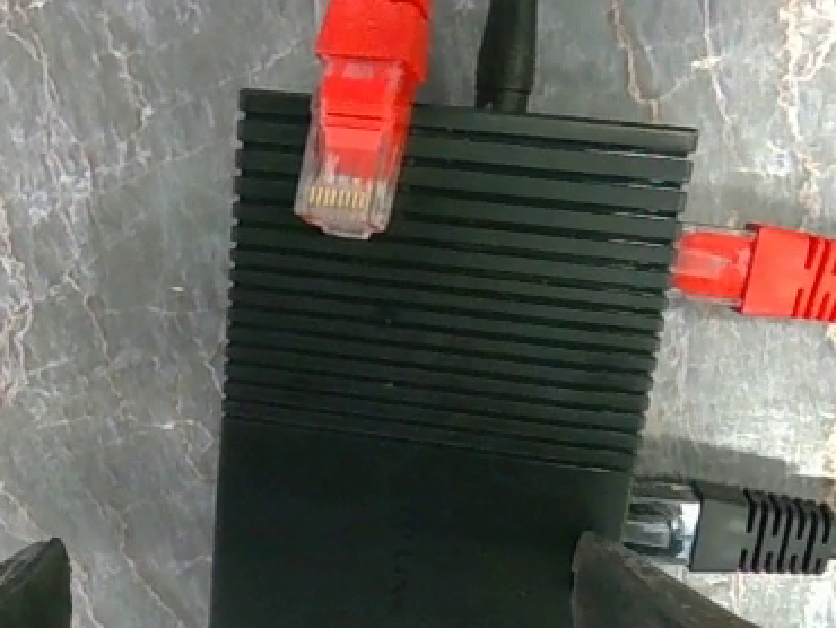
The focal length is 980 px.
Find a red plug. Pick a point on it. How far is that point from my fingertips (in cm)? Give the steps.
Where the fingertips would meet: pixel (323, 558), depth ~ 14.9 cm
Red plug: pixel (371, 48), depth ~ 12.7 cm
Ahead = object depth - fingertip depth = 12.7 - 14.9 = -2.2 cm
Right of the fingertips ~ 0.7 cm
Down from the fingertips ~ -6.9 cm
Total distance = sqrt(ahead**2 + right**2 + down**2) = sqrt((-2.2)**2 + 0.7**2 + (-6.9)**2) = 7.3 cm
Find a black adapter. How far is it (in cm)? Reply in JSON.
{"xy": [443, 344], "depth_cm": 14.7}
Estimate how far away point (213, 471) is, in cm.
18.8
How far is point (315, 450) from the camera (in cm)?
15.4
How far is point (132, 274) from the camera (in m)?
0.180
